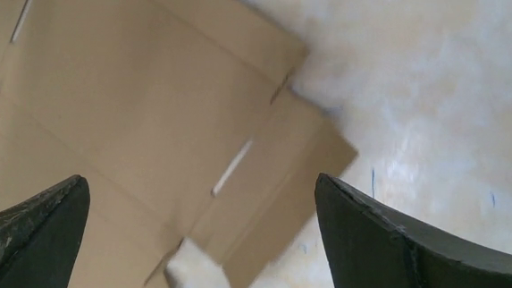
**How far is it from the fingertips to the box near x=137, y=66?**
14.9 centimetres

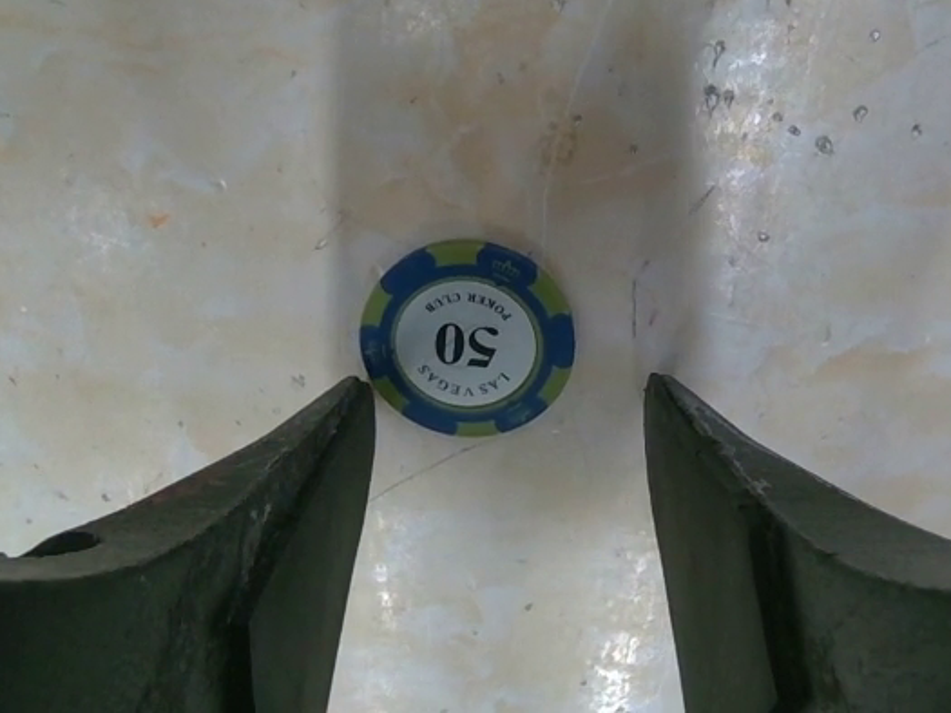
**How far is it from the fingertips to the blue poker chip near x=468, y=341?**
1.2 centimetres

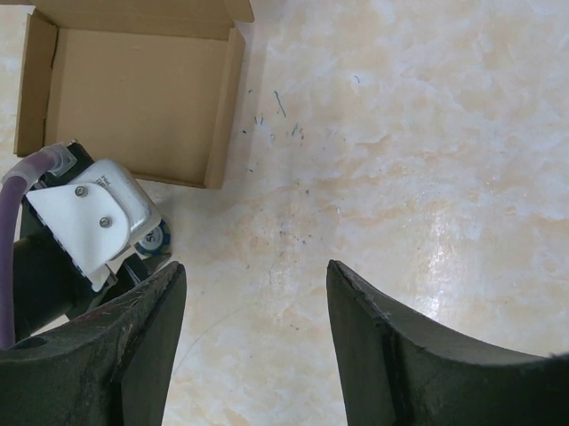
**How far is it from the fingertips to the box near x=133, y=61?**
29.2 centimetres

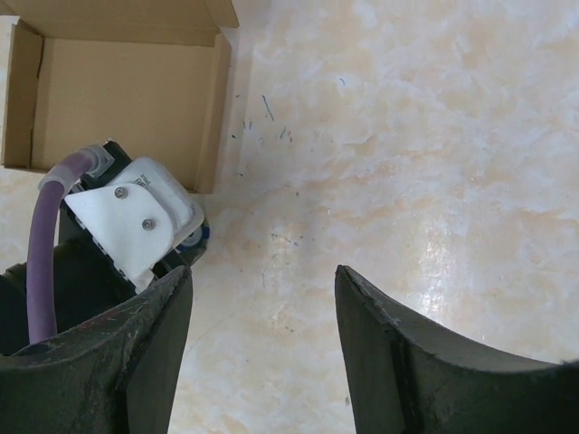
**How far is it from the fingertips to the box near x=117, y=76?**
30.3 centimetres

